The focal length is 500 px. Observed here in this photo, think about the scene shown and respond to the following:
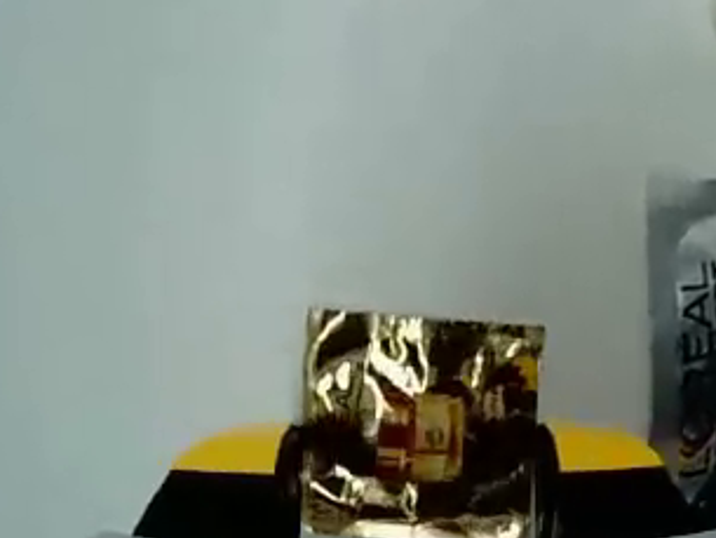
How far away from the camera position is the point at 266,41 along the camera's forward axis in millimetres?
147

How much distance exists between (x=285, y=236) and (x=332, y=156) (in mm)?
26

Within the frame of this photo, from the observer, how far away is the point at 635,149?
13.0 cm

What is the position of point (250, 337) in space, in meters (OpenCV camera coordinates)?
(-0.030, 0.019, 0.133)

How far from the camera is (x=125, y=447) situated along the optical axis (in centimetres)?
13.2

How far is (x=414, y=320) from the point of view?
0.13 metres

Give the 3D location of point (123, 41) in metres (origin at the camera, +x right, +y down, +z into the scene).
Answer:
(-0.088, -0.080, 0.154)

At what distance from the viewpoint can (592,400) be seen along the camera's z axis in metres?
0.12

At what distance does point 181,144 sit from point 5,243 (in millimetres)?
79

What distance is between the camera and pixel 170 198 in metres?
0.14

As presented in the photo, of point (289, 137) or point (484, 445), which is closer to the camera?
point (484, 445)

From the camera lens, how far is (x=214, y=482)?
83mm

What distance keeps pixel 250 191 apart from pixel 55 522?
0.435ft

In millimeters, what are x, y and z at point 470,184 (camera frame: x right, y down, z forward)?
(31, -23, 134)

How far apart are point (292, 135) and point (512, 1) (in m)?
0.09

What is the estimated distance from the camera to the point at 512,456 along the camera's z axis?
4.45 inches

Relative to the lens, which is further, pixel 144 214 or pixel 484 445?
pixel 144 214

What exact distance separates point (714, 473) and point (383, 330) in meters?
0.11

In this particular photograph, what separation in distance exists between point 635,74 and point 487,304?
91 mm

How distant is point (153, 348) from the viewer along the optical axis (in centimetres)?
13.6
